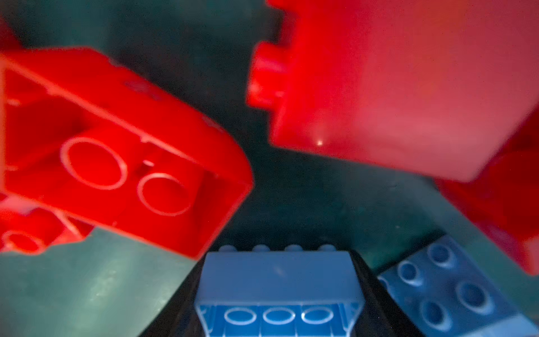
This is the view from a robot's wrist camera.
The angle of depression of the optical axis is 56 deg.
